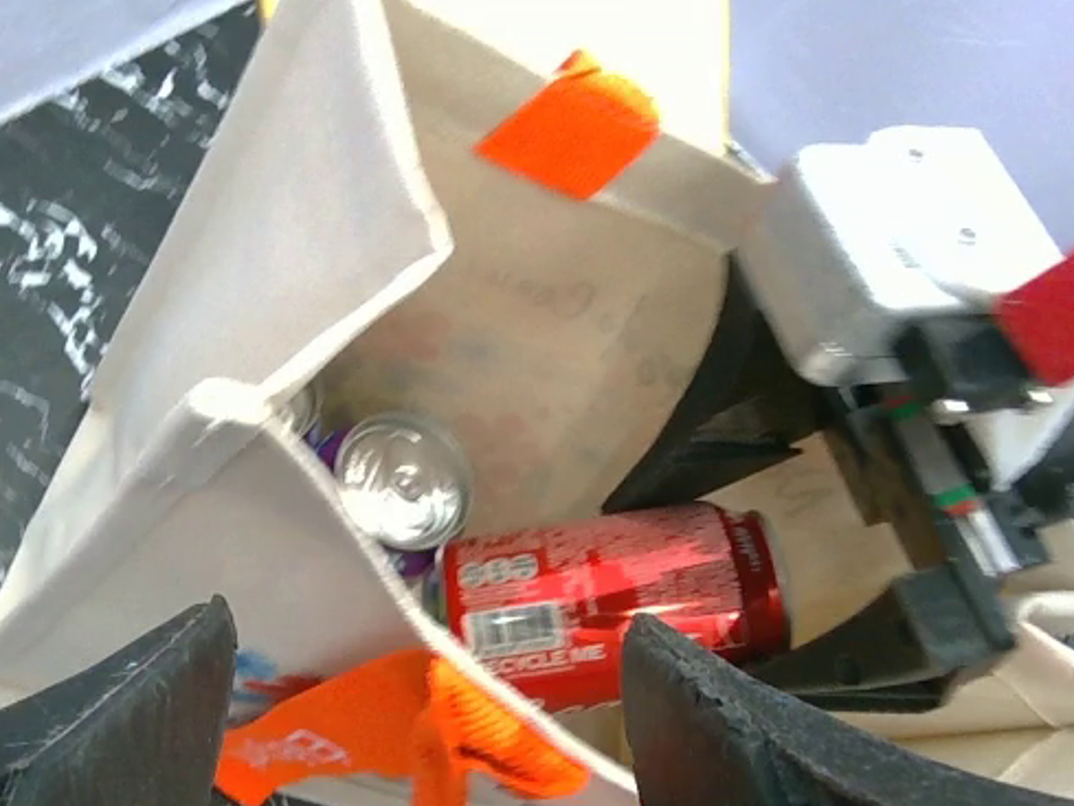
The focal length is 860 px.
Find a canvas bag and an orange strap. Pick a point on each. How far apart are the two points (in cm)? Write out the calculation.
Canvas bag: at (348, 233), depth ≈ 18.7 cm
Orange strap: at (591, 121), depth ≈ 22.0 cm
Gap in the image plane ≈ 7.2 cm
Depth gap = 22.0 − 18.7 = 3.3 cm
Distance = √(gap in the image plane² + depth gap²) = √(7.2² + 3.3²) = 7.9 cm
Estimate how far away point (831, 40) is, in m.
0.669
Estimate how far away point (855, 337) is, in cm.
15.6
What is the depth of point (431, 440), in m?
0.327
